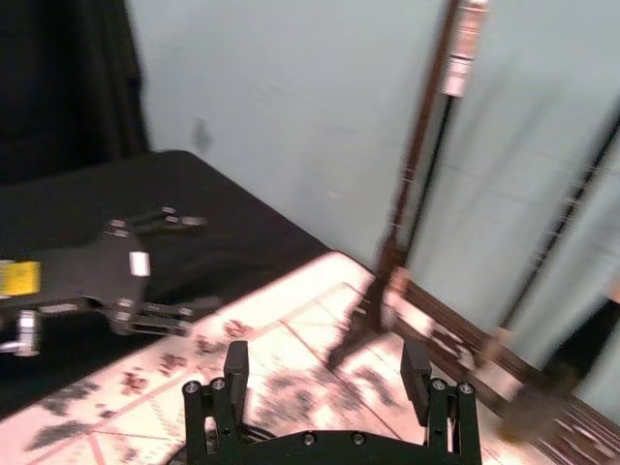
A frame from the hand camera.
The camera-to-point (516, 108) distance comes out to 31 cm.
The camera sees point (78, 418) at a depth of 32 cm.
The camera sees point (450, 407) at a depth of 13 cm.
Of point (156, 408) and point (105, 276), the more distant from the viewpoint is point (156, 408).
